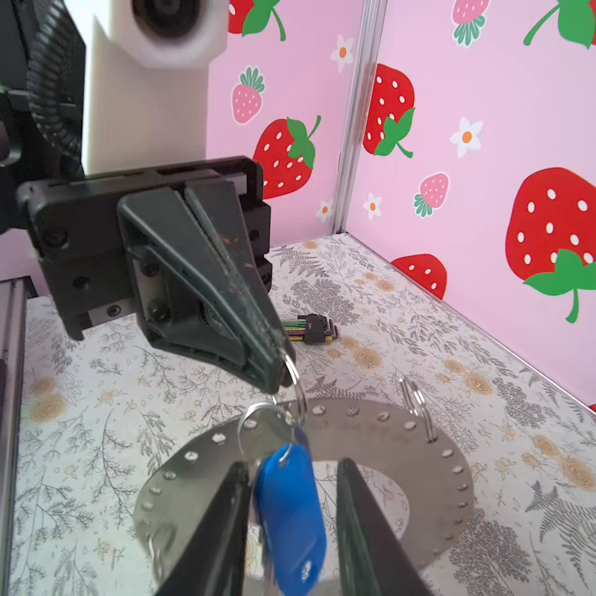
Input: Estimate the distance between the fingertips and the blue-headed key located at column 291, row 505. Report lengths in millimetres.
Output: about 6 millimetres
